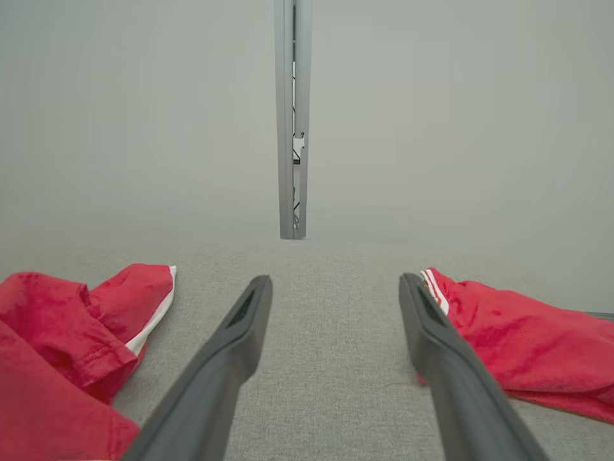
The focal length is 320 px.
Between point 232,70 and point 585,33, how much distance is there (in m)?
0.775

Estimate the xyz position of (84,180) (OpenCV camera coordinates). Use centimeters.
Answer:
(-55.8, -12.5, 84.0)

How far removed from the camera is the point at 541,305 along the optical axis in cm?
30.6

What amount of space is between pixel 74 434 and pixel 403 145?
29.83 inches

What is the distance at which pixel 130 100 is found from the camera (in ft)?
2.544

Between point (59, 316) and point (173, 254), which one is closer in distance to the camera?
point (59, 316)

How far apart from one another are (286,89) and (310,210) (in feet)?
0.933

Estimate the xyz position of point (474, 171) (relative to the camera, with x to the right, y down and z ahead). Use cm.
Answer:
(41.3, -14.5, 75.7)

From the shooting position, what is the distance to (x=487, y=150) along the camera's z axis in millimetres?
740

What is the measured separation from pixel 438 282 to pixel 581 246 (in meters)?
0.764

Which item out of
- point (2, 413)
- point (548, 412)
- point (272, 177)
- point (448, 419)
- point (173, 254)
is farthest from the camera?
point (272, 177)

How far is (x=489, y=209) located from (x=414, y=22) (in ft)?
1.524

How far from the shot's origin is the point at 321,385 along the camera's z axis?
0.757ft

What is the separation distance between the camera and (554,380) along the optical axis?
0.223 metres

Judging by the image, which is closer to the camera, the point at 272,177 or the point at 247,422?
the point at 247,422

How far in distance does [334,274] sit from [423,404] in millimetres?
195

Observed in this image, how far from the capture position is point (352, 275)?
39.2cm

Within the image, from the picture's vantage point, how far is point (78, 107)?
2.593 feet

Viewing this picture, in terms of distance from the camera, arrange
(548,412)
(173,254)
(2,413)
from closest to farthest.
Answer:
(2,413)
(548,412)
(173,254)

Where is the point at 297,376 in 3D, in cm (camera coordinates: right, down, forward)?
(-0.8, 11.3, 23.8)

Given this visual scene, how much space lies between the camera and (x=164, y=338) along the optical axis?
273 millimetres

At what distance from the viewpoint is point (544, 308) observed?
300mm

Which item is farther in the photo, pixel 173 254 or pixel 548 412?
pixel 173 254
